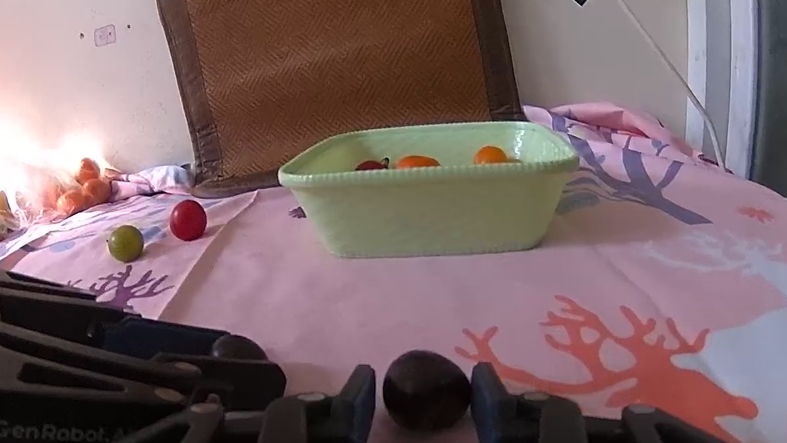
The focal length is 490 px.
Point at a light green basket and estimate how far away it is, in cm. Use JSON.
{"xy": [457, 205], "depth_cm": 25.3}
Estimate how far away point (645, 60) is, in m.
0.536
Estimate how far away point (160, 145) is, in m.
0.548
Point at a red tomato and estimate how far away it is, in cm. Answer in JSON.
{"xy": [187, 220], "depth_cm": 33.2}
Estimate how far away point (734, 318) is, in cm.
19.1
